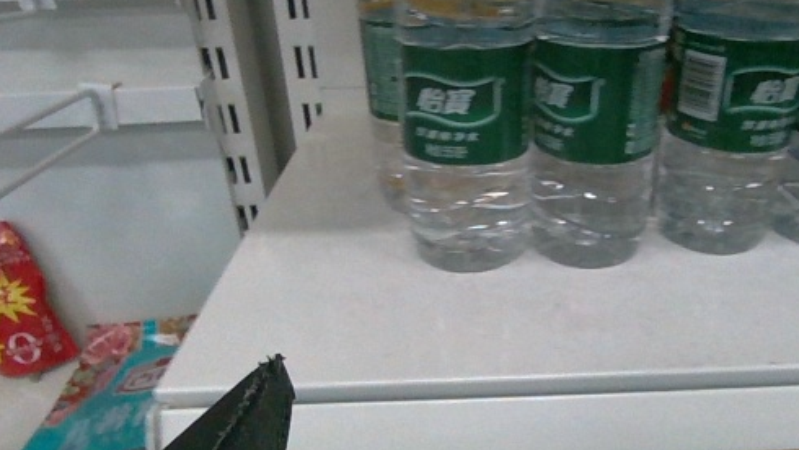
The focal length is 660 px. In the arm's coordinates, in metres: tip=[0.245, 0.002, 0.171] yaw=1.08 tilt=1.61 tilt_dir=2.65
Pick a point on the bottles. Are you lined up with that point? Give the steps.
Bottles: at (468, 79)
Going straight down, the gripper lands: below the image
Gap right in the image ≈ -0.020 m
Gap up in the image ≈ 0.210 m
Image right, in the arm's axes = (cos(yaw), sin(yaw)) = (cos(1.08), sin(1.08)) = (0.471, 0.882)
Image up, in the arm's axes = (-sin(yaw), cos(yaw)) = (-0.882, 0.471)
Move = gap right · image right + gap up · image up = -0.020 · (0.471, 0.882) + 0.210 · (-0.882, 0.471) = (-0.195, 0.081) m
Target = tip + move = (0.245, 0.002) + (-0.195, 0.081) = (0.050, 0.083) m
Distance to move = √((-0.195)² + 0.081²) = 0.211 m
Lined up (within 0.02 m)? 0.211 ≥ 0.02, so no
